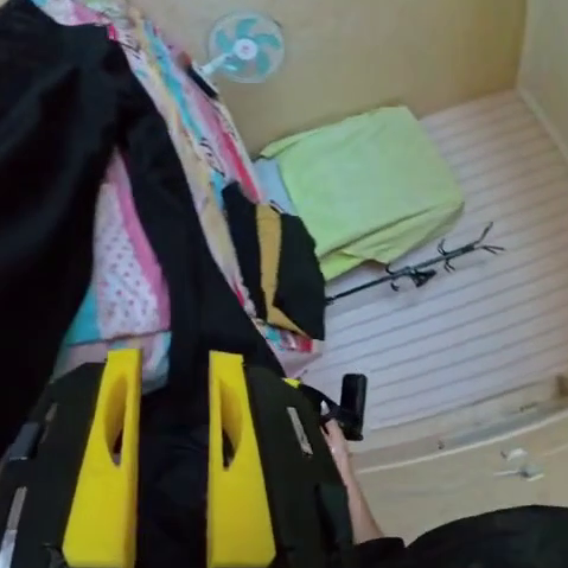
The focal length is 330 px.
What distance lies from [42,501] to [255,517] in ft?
0.160

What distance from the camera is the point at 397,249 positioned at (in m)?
2.281

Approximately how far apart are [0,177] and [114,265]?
19.0 centimetres

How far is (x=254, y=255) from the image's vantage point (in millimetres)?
886

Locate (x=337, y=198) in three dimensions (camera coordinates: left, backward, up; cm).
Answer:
(-36.4, -225.1, 55.9)

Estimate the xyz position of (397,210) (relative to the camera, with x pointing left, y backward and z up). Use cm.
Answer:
(-74.4, -218.2, 48.3)

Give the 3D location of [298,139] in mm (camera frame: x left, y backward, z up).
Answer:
(-146, -2362, 1022)

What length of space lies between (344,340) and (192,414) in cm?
209.5

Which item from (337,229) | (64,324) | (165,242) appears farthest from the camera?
(337,229)

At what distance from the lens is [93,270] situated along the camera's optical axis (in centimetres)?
35.1

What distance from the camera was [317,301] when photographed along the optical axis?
0.945 metres

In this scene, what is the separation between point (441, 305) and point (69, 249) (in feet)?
7.971

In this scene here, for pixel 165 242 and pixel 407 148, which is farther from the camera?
pixel 407 148

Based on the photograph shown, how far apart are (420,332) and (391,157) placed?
118.6cm

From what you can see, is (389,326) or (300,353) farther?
(389,326)

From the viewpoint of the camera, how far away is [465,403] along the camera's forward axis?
2187mm

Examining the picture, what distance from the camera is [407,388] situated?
2317 millimetres

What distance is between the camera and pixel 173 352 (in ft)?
1.486

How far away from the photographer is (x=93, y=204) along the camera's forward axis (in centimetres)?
40.0

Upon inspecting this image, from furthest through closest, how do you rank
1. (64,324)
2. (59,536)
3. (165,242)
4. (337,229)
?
(337,229), (165,242), (64,324), (59,536)

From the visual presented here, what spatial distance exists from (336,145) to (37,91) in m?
2.176

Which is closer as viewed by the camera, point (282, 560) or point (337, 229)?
point (282, 560)

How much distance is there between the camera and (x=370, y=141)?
2296 millimetres
